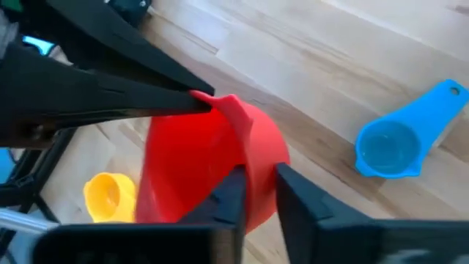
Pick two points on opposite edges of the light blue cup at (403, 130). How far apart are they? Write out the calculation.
Physical span ≈ 10.9 cm
Edges: (374, 175), (432, 88)
Apparent span = √((432 − 374)² + (175 − 88)²) = 105 px
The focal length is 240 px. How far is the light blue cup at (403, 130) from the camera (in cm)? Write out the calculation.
Distance = focal length × physical span ÷ apparent span = 240 × 10.9 ÷ 105 = 24.9 cm
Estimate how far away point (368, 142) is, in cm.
26.3
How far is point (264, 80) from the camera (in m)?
0.326
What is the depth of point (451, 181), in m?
0.243
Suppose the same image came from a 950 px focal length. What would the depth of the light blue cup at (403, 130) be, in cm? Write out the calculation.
Distance = focal length × physical span ÷ apparent span = 950 × 10.9 ÷ 105 = 98.6 cm
